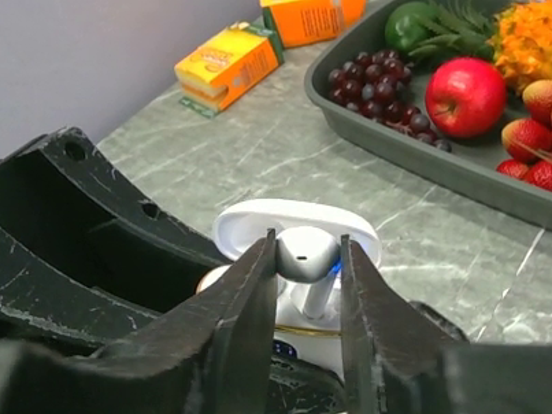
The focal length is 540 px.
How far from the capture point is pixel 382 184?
53.3 centimetres

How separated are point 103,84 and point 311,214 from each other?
0.60 metres

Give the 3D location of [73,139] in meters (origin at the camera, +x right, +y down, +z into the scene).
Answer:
(-0.069, -0.024, 0.191)

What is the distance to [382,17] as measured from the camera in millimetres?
628

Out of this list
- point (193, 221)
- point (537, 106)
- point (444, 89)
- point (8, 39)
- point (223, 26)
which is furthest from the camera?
point (223, 26)

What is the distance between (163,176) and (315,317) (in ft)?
1.55

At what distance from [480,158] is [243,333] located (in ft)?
1.53

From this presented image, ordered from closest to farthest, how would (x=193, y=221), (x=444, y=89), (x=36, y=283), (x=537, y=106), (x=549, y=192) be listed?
(x=36, y=283)
(x=549, y=192)
(x=537, y=106)
(x=444, y=89)
(x=193, y=221)

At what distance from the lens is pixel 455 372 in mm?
38

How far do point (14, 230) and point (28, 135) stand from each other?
0.54m

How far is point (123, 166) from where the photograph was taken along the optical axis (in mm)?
651

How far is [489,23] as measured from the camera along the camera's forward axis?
1.794ft

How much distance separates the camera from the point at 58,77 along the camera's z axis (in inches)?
25.96

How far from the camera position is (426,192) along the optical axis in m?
0.51

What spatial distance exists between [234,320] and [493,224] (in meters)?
0.42

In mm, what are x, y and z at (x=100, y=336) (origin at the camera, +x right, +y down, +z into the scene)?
(-46, 34, 150)

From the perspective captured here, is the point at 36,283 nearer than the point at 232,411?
No

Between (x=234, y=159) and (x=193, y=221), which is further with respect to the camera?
(x=234, y=159)

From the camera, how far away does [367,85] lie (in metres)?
0.56

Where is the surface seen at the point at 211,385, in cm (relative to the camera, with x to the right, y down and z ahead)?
(-1.0, 2.8, 8.7)

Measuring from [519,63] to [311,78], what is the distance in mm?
212

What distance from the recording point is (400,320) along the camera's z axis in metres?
0.09

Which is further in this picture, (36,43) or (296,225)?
(36,43)
